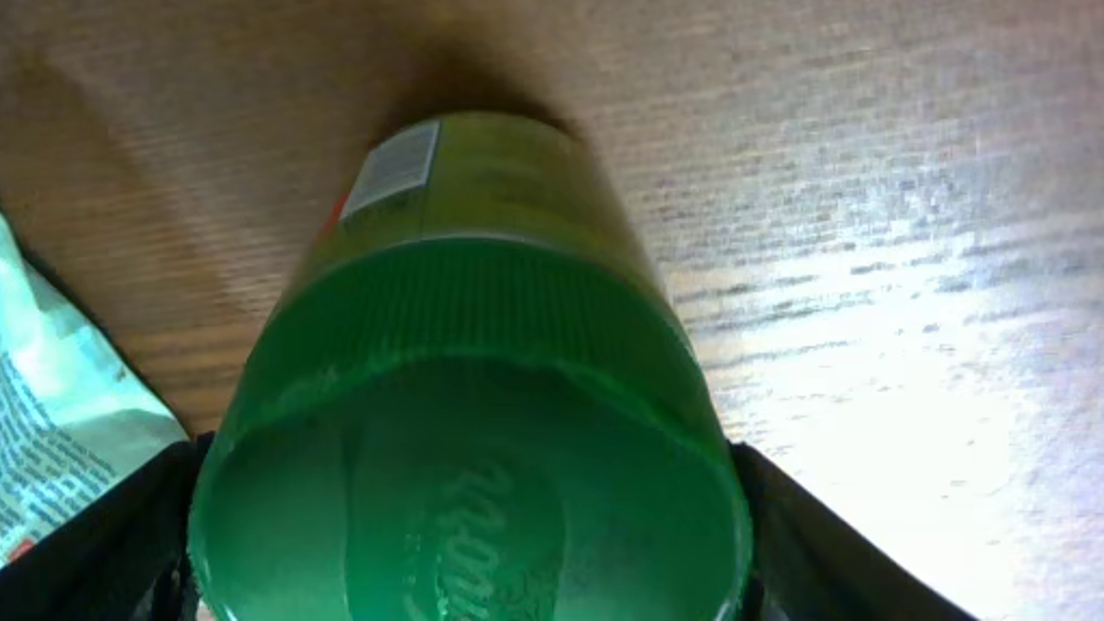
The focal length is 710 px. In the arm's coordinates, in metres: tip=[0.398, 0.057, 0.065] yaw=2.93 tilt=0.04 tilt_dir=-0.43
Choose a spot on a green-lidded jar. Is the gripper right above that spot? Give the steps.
Green-lidded jar: at (466, 470)
Where the gripper would land: (462, 254)
Gap right in the picture ≈ 0.003 m
Gap up in the picture ≈ 0.021 m, ignoring height (the point only appears below the landing spot because of the viewpoint)
Picture right, in the arm's axes = (cos(yaw), sin(yaw)) = (cos(2.93), sin(2.93)) = (-0.978, 0.210)
Picture up, in the arm's axes = (-sin(yaw), cos(yaw)) = (-0.210, -0.978)
Move = gap right × picture right + gap up × picture up = 0.003 × (-0.978, 0.210) + 0.021 × (-0.210, -0.978) = (-0.007, -0.020) m
New position = tip + move = (0.398, 0.057) + (-0.007, -0.020) = (0.391, 0.037) m
Length of the move = √((-0.007)² + (-0.020)²) = 0.021 m
Lined up (within 0.02 m)? 0.021 ≥ 0.02, so no
